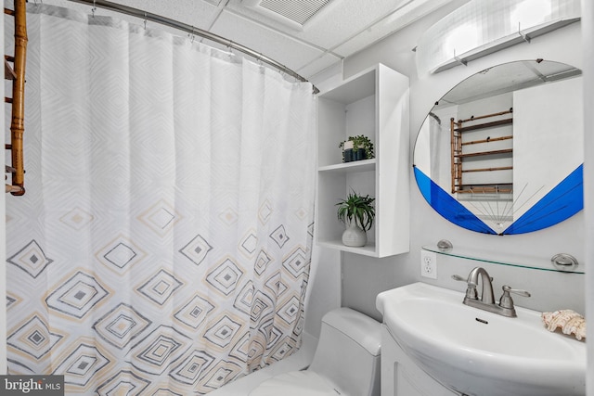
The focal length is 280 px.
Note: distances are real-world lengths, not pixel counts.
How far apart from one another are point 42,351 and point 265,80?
1547mm

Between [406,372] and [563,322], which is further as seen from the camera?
[406,372]

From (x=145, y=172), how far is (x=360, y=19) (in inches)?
48.4

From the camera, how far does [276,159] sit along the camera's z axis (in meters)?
1.64

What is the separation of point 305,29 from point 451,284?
4.55 ft

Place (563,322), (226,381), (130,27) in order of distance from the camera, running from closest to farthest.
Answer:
(563,322) < (130,27) < (226,381)

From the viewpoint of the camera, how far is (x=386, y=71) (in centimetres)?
131

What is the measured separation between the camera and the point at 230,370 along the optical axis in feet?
5.00

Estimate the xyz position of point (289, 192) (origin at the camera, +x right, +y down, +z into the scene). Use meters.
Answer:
(-0.05, -0.03, 1.71)

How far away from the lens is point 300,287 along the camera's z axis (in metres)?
1.79

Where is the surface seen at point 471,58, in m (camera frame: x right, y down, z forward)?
(0.72, -0.57, 1.17)

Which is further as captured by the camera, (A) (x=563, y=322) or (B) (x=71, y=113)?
(B) (x=71, y=113)

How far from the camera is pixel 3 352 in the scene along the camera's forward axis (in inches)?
24.3

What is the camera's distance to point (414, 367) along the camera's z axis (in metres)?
0.95

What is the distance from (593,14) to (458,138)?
3.23 ft

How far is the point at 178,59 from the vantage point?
1.30m

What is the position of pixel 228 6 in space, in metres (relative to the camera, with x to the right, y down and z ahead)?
(-0.31, -0.86, 1.28)

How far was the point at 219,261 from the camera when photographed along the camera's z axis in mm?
1440

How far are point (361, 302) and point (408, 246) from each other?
0.50 meters

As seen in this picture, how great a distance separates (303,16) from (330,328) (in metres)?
1.62

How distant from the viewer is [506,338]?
2.98 ft

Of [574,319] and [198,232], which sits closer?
[574,319]

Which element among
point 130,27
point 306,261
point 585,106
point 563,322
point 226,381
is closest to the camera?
point 585,106
